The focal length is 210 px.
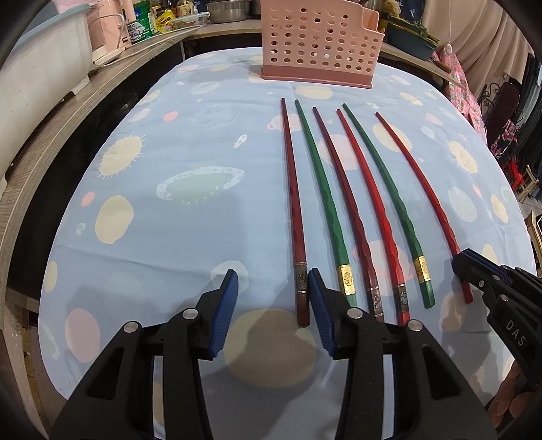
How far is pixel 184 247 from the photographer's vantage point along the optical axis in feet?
0.45

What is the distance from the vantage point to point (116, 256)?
13.0cm

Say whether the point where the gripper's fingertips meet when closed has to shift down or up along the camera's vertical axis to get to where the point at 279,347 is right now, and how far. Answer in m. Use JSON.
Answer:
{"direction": "down", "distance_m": 0.040}

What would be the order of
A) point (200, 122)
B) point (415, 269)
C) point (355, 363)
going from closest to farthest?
point (355, 363)
point (415, 269)
point (200, 122)

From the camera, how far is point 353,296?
0.12 meters

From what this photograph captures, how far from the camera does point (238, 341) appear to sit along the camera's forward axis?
0.351 ft

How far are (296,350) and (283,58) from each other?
339 millimetres

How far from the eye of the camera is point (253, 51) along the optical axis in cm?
35.8

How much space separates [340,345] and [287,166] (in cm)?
14.2

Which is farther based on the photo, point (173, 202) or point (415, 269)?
point (173, 202)

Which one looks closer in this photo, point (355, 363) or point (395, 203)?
point (355, 363)

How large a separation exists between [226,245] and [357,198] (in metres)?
0.11

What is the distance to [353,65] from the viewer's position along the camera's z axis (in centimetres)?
23.8

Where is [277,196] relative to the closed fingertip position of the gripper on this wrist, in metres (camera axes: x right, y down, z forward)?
(0.004, -0.052, 0.026)

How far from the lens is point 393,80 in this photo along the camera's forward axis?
313mm

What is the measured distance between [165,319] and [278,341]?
0.07m

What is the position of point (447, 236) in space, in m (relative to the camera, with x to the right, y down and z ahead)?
(0.159, 0.016, 0.139)

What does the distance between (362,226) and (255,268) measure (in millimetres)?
82

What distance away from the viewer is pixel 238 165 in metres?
0.17

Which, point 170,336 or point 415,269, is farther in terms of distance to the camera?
point 415,269

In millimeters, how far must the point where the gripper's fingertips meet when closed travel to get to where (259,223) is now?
36

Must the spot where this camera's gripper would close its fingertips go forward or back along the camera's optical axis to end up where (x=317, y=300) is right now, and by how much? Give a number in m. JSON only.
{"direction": "back", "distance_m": 0.035}

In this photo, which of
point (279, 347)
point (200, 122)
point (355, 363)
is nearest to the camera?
point (355, 363)

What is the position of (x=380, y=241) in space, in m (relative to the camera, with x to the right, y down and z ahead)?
(0.080, 0.016, 0.138)

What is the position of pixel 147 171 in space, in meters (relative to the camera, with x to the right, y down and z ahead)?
(-0.120, -0.046, 0.171)

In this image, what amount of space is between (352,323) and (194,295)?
95 millimetres

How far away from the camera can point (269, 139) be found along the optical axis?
0.620 feet
